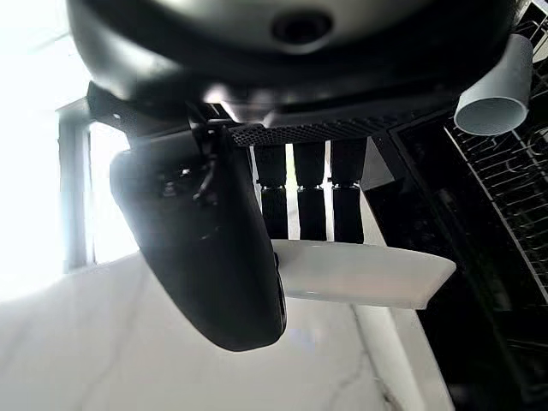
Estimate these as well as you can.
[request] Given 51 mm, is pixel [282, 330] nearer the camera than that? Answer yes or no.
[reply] no
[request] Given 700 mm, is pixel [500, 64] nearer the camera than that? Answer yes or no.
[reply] yes
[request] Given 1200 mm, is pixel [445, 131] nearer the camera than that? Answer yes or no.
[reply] yes
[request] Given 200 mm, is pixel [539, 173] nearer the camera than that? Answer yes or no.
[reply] no
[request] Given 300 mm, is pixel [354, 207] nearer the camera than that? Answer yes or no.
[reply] yes
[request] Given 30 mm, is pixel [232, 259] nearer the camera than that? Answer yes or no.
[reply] no
